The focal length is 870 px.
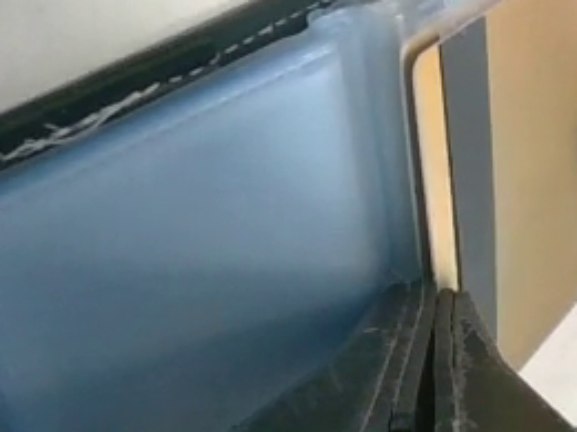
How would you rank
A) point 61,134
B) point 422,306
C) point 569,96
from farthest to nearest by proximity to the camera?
point 569,96, point 422,306, point 61,134

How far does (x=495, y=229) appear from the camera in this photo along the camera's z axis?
16.6 centimetres

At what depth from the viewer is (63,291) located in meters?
0.110

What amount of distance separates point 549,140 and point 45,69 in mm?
102

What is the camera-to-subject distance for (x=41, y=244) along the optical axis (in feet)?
0.347

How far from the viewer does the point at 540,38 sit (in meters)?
0.154

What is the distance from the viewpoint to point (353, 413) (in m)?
0.089

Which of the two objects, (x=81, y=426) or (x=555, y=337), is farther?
(x=555, y=337)

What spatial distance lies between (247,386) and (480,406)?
56 millimetres

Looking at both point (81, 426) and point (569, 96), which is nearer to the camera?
point (81, 426)

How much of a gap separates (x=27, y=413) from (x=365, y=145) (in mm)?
59

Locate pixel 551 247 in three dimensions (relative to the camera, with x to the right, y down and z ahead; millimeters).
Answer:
(58, 7, 188)

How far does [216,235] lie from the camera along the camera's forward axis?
0.124 meters

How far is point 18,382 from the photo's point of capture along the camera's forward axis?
0.110m

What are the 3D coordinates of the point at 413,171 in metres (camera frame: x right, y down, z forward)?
(0.020, -0.007, 0.142)

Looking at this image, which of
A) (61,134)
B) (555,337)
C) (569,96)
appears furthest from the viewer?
(555,337)

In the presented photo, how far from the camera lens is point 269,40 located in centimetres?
12.1

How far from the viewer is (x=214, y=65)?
0.382 ft

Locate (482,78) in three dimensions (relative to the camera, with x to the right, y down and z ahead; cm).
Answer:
(3.3, -2.4, 14.6)

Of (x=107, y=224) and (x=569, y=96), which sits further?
(x=569, y=96)

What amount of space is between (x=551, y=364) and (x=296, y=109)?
0.491 ft

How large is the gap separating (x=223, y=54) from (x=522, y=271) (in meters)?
0.092
